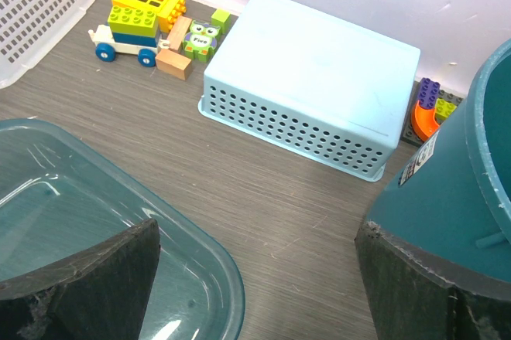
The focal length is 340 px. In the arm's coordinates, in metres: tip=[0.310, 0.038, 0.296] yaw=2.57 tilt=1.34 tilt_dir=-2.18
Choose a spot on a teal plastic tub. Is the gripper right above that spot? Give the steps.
Teal plastic tub: at (488, 200)
Going straight down, the gripper lands at: (234, 298)
Error right in the image ≈ 0.132 m
Error up in the image ≈ 0.026 m
Image right, in the arm's axes = (cos(yaw), sin(yaw)) = (cos(2.57), sin(2.57)) = (-0.841, 0.541)
Image up, in the arm's axes = (-sin(yaw), cos(yaw)) = (-0.541, -0.841)
Move = error right × image right + error up × image up = 0.132 × (-0.841, 0.541) + 0.026 × (-0.541, -0.841) = (-0.125, 0.050) m
Target = tip + move = (0.310, 0.038) + (-0.125, 0.050) = (0.185, 0.088) m
Length of the move = √((-0.125)² + 0.050²) = 0.135 m
Lined up (within 0.02 m)? 0.135 ≥ 0.02, so no
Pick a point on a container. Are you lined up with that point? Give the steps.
Container: at (310, 79)
Going straight down, the gripper lands at: (234, 298)
Error right in the image ≈ 0.091 m
Error up in the image ≈ 0.278 m
Image right, in the arm's axes = (cos(yaw), sin(yaw)) = (cos(2.57), sin(2.57)) = (-0.841, 0.541)
Image up, in the arm's axes = (-sin(yaw), cos(yaw)) = (-0.541, -0.841)
Move = error right × image right + error up × image up = 0.091 × (-0.841, 0.541) + 0.278 × (-0.541, -0.841) = (-0.227, -0.185) m
Target = tip + move = (0.310, 0.038) + (-0.227, -0.185) = (0.083, -0.147) m
Length of the move = √((-0.227)² + (-0.185)²) = 0.293 m
Lined up (within 0.02 m)? 0.293 ≥ 0.02, so no
